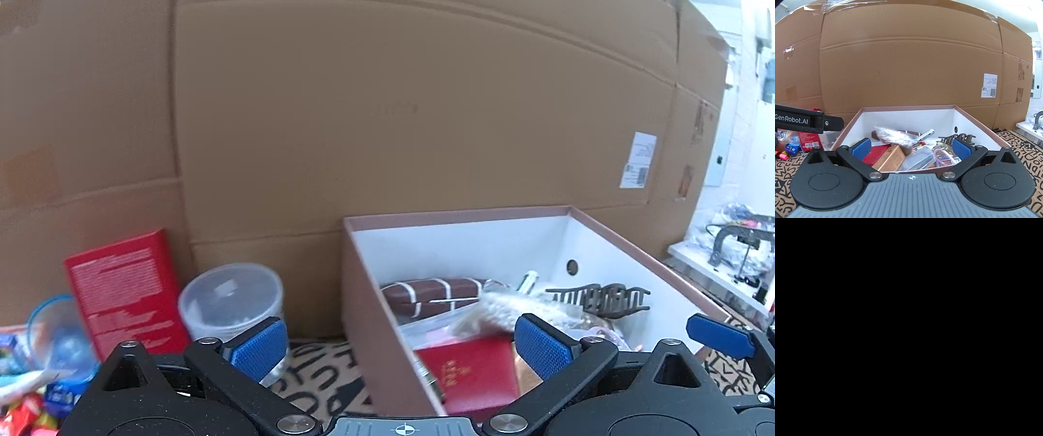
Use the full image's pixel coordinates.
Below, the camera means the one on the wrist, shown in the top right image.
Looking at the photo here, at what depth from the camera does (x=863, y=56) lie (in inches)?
12.71

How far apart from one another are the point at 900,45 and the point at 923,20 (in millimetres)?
110

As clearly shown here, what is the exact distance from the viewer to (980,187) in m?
0.04

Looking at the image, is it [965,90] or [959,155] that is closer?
[959,155]

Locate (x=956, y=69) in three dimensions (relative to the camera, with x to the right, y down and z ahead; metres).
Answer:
(0.141, -0.124, 0.369)

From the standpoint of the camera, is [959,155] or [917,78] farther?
[917,78]

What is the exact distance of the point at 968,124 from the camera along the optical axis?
1.016ft

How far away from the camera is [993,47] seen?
36.0 centimetres

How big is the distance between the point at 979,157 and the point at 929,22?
0.38 metres

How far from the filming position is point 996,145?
0.631ft

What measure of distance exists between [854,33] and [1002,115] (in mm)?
658

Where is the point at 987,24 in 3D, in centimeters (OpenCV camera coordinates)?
(28.5, -32.2, 33.2)

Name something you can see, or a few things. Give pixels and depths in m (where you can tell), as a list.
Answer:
- mat (1018,151)
- tan carton (890,159): 0.199 m

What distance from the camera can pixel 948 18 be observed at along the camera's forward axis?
31.6 centimetres

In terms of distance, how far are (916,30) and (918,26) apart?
16 mm

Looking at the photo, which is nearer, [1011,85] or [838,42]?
[838,42]

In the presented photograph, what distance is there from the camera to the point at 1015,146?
0.33 m

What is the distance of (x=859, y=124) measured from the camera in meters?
0.31
